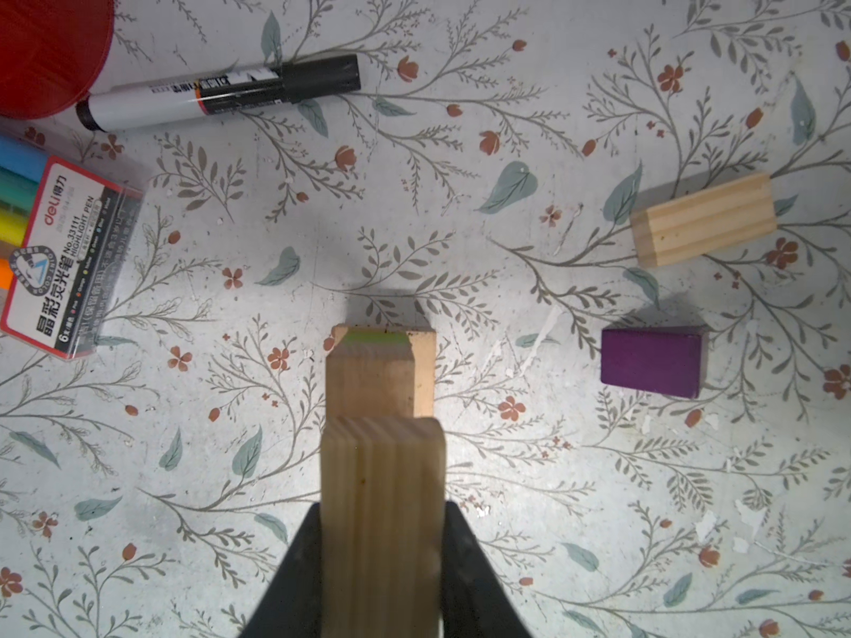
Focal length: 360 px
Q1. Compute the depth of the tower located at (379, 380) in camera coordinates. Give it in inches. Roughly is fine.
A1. 5 in

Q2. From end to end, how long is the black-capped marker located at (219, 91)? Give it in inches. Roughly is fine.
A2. 6 in

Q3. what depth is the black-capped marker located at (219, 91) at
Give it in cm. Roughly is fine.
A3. 18 cm

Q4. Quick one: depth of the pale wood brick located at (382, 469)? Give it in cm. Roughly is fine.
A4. 8 cm

